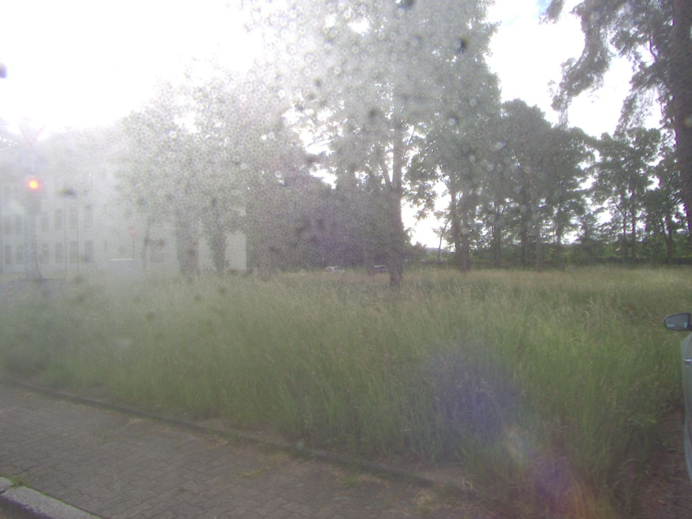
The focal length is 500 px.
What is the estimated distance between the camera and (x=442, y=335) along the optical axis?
16.8ft

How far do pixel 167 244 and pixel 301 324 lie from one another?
52.7 metres

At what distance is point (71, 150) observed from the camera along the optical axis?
15458mm

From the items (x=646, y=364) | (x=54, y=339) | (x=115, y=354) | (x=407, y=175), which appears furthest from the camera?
(x=407, y=175)

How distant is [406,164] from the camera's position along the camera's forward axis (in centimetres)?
2129

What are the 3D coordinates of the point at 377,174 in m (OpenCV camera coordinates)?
(1.58, -4.00, 24.32)

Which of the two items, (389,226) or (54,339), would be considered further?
(389,226)

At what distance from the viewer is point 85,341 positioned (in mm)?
6762

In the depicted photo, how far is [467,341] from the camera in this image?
462 cm

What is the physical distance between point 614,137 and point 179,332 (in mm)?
5789

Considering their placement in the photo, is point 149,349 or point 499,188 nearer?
point 149,349

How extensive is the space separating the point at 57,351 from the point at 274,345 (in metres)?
3.49

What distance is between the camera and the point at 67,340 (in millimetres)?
7171

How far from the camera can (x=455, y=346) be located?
4.68 m

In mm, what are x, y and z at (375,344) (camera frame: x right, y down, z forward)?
(331, 898, 5431)

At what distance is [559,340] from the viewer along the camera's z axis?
413 cm

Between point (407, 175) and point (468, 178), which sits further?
point (407, 175)

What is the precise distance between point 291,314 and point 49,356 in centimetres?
380

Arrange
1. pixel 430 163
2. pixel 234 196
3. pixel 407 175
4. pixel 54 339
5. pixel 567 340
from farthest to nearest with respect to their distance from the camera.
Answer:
pixel 234 196, pixel 407 175, pixel 430 163, pixel 54 339, pixel 567 340

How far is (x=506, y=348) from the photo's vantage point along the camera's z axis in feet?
14.6

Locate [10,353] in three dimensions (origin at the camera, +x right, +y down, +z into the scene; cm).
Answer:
(-434, 118, 667)

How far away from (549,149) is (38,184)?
64.7m

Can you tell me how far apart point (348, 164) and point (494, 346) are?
1605 cm
